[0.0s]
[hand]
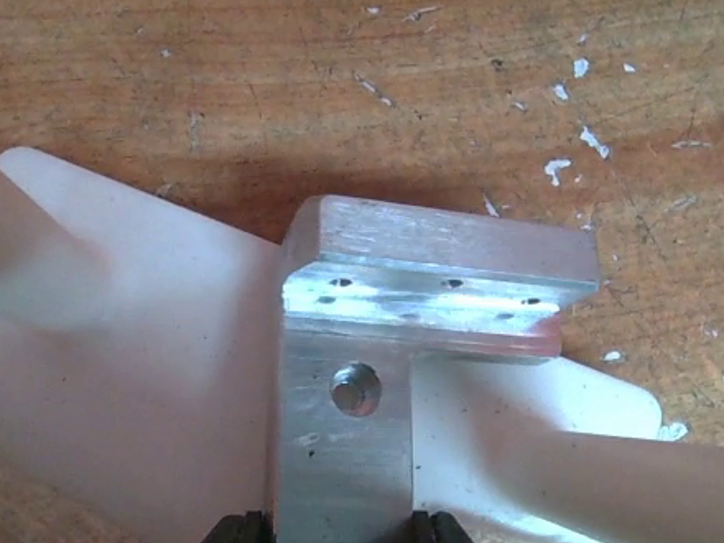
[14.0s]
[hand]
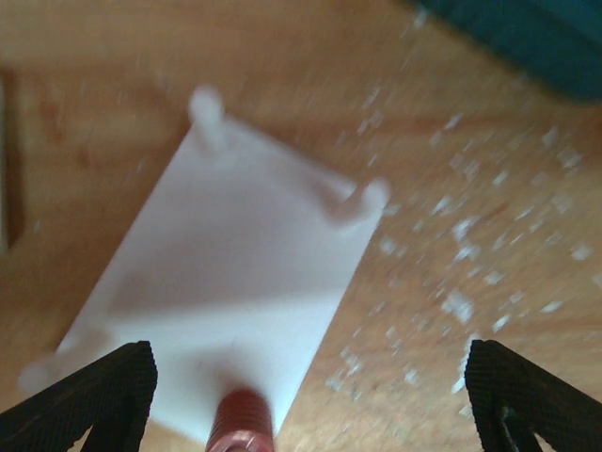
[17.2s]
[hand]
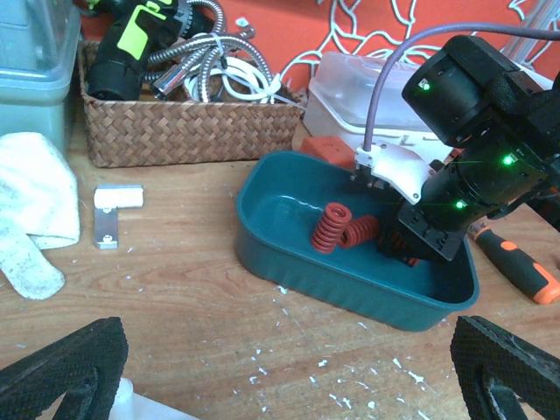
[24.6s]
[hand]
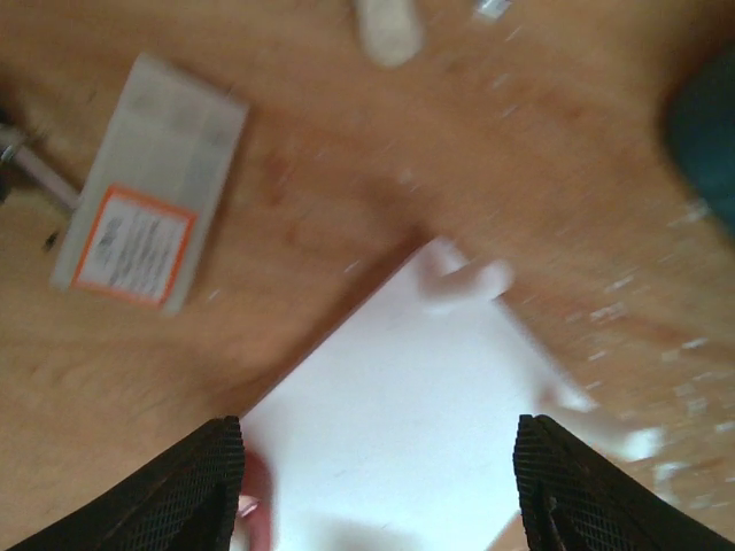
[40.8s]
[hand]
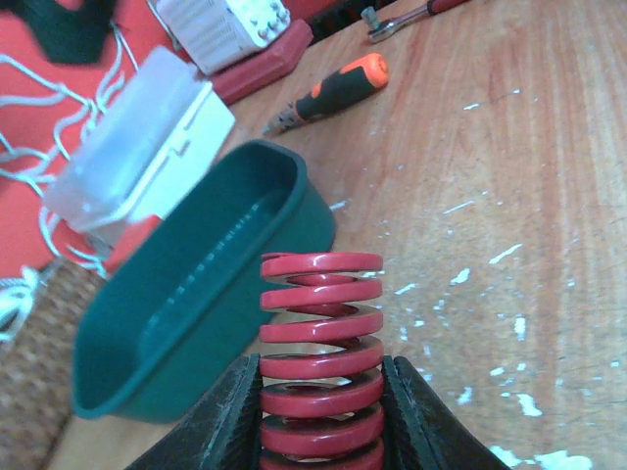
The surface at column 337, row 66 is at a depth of 20.5 inches.
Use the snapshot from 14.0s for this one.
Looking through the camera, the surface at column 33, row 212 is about 8.0 inches away.
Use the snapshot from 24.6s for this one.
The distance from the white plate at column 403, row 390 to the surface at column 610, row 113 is 8.0 inches.
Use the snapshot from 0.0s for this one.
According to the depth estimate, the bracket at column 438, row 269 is 3.4 inches from the camera.
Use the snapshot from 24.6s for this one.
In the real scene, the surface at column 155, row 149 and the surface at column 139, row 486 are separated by 6.2 inches, point to point.
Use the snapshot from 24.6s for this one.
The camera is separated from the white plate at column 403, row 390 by 8.0 inches.
